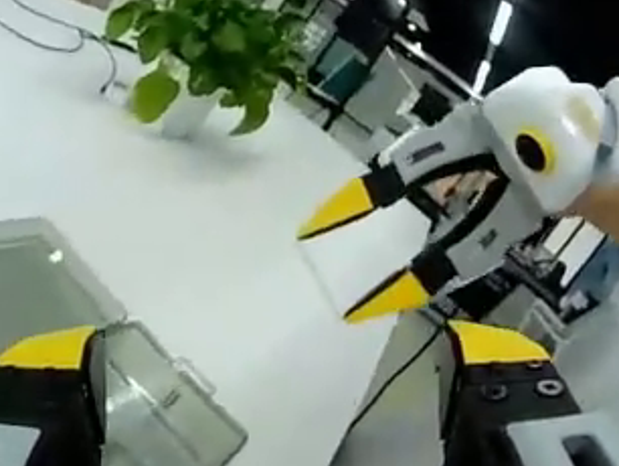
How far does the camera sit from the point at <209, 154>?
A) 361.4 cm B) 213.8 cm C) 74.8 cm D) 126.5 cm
C) 74.8 cm

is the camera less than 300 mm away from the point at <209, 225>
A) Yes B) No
B) No

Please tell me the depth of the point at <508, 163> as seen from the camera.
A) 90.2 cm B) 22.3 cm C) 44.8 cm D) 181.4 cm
B) 22.3 cm

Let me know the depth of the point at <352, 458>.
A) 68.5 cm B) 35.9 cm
B) 35.9 cm

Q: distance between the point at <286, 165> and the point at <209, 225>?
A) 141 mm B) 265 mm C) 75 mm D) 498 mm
D) 498 mm

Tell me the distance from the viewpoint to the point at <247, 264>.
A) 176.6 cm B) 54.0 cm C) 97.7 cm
B) 54.0 cm

